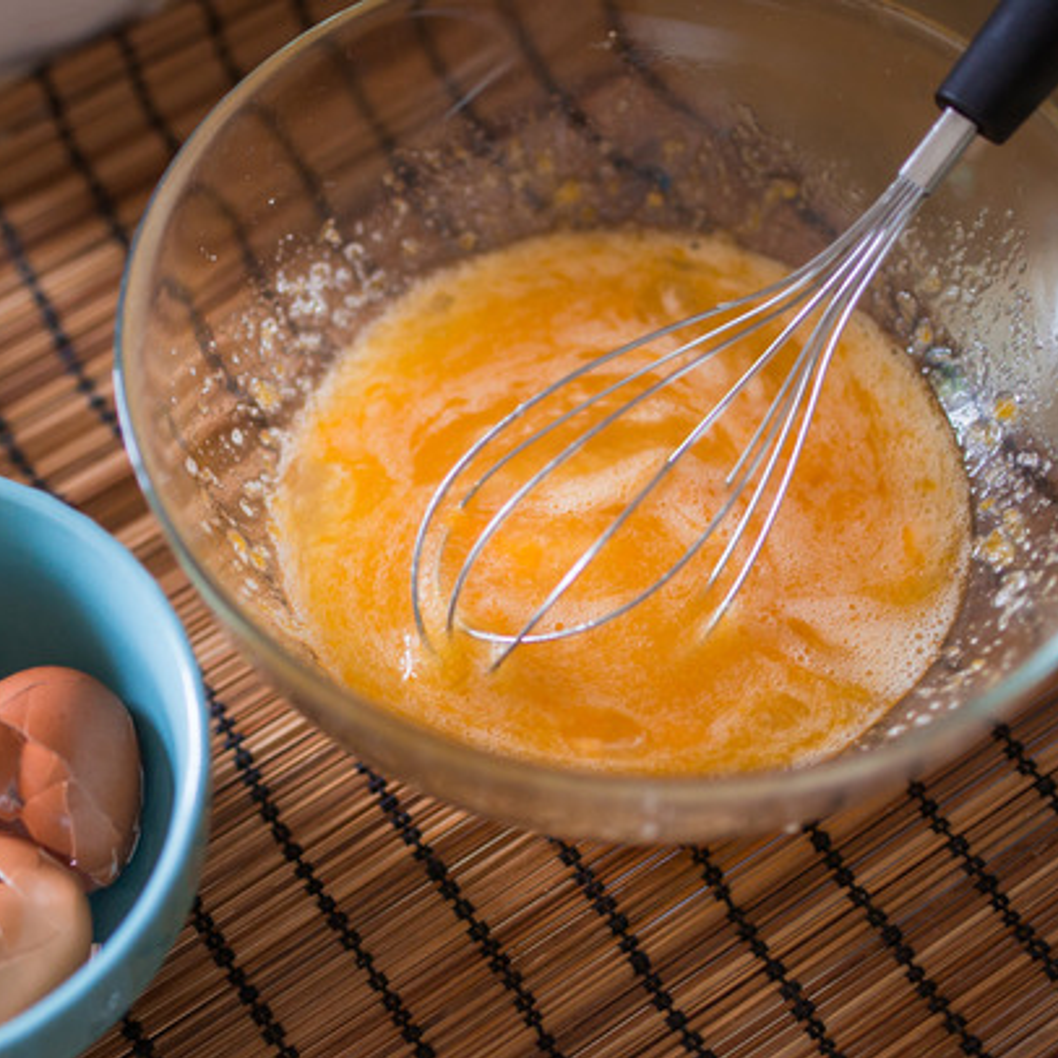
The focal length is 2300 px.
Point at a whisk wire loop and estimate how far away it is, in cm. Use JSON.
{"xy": [697, 347], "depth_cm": 48.7}
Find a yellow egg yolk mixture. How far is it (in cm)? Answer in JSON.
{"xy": [663, 650], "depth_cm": 45.2}
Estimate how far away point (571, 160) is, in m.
0.507
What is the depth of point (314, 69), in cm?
47.7
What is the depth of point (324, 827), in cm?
45.5
